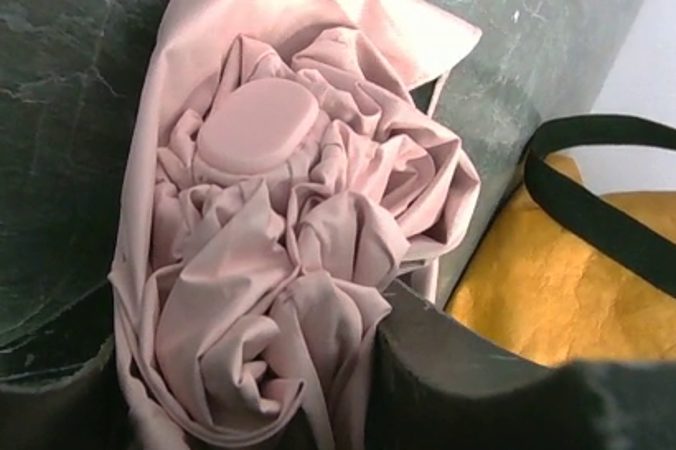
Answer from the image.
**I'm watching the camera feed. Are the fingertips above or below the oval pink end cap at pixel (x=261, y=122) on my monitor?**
The fingertips appear below the oval pink end cap at pixel (x=261, y=122) in the image.

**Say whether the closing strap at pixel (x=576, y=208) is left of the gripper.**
no

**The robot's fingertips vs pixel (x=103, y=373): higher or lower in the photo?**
The robot's fingertips are higher in the photo.

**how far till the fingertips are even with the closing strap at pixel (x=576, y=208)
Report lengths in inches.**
7.3 in along the approach axis.

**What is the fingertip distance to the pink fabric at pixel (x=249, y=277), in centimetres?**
The gap is 5.8 cm.

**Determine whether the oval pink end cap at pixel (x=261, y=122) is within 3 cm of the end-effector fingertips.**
no

